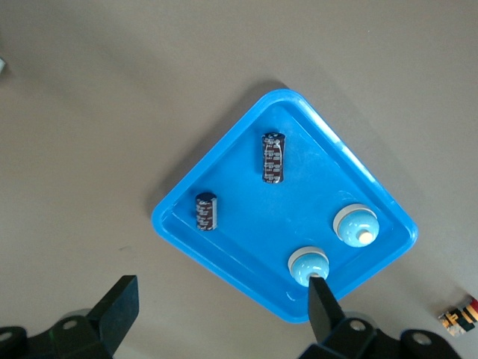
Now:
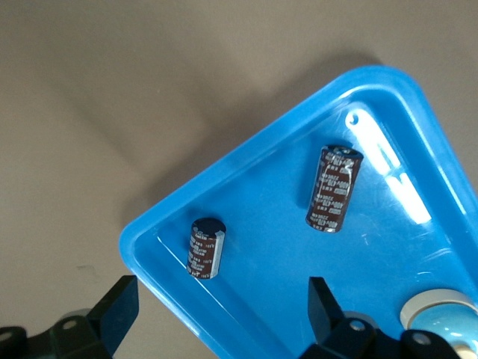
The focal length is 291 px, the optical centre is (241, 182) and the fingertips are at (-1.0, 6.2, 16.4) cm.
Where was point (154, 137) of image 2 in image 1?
[160, 149]
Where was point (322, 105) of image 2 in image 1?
[256, 113]
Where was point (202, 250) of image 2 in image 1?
[205, 211]
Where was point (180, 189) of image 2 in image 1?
[185, 177]
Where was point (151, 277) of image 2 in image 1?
[175, 239]
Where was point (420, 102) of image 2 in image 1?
[306, 104]
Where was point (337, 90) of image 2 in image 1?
[262, 104]
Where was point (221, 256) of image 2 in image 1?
[217, 213]
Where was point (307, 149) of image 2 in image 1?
[254, 138]
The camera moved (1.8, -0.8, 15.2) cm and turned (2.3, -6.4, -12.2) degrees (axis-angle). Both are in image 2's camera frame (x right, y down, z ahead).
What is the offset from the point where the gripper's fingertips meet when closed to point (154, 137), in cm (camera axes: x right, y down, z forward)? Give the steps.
Same point in image 1: (160, 149)
Lens distortion: small
With the camera's turn undone = (160, 149) rotated by (-2.3, 6.4, 12.2) degrees = (201, 149)
Disparity in x = 201 - 154 = 47 px
Pixels from centre = 201 - 241 = -40 px
Depth = (focal length * move right - pixels from centre * move ahead) / disparity = (291 * 1.8 - (-40) * 15.2) / 47 = (523.8 - (-608)) / 47 = 1131.8 / 47 = 24.1 cm
Right of the camera = (x - centre x) * depth / focal length = (154 - 241) * 24.1 / 291 = -7.2 cm
Down from the camera = (y - centre y) * depth / focal length = (137 - 182) * 24.1 / 291 = -3.7 cm
From the fingertips = (right, down, depth) - fingertips = (-7.2, -3.7, 24.1) - (-1.0, 6.2, 16.4) = (-6.2, -9.9, 7.7) cm
Between the fingers? no
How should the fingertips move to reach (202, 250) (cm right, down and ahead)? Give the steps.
Same point in image 1: (205, 211)
Lens distortion: small
With the camera's turn undone = (205, 211) rotated by (-2.3, 6.4, 12.2) degrees = (231, 218)
Disparity in y = 218 - 250 = -32 px
Pixels from centre = 218 - 182 = 36 px
Depth = (focal length * move down - pixels from centre * move ahead) / disparity = (291 * (-0.8) - 36 * 15.2) / (-32) = (-232.8 - 547.2) / (-32) = -780 / (-32) = 24.4 cm
Right of the camera = (x - centre x) * depth / focal length = (202 - 241) * 24.4 / 291 = -3.3 cm
Down from the camera = (y - centre y) * depth / focal length = (250 - 182) * 24.4 / 291 = 5.7 cm
From the fingertips = (right, down, depth) - fingertips = (-3.3, 5.7, 24.4) - (-1.0, 6.2, 16.4) = (-2.3, -0.5, 8.0) cm
Between the fingers? no
